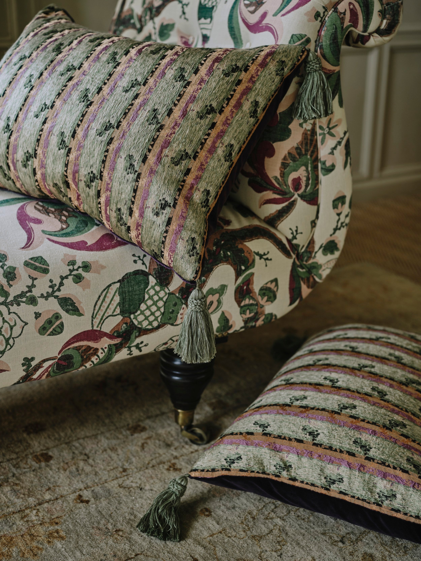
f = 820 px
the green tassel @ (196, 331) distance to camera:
115.1 centimetres
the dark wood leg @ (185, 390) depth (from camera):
130.1 centimetres
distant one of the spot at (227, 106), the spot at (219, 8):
the spot at (219, 8)
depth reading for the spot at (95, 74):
119.7 centimetres
